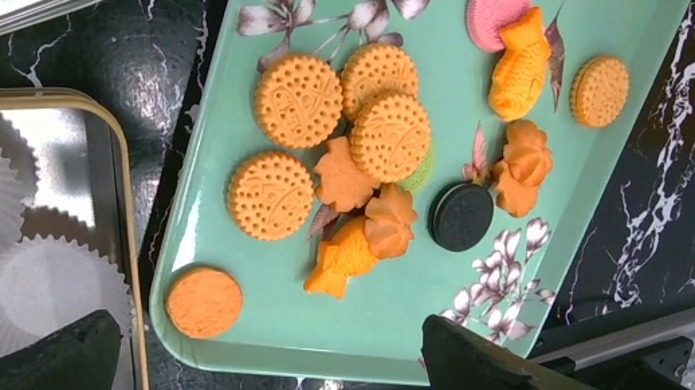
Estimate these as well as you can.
### From the camera's spot, on which side of the pink cookie near (498, 4) should I tell someone to look for the cookies, left or right?
left

### Seen from the camera, in which direction would pushing the cookies sideways never bring it nearer to the pink cookie near (498, 4): right or left?
left

### When the tin near (134, 275) is dragged toward the photo's centre, which side of it leads, left or right?
right

### Turn the image upside down: which of the pink cookie near (498, 4) or the cookies would now appear higher?
the cookies

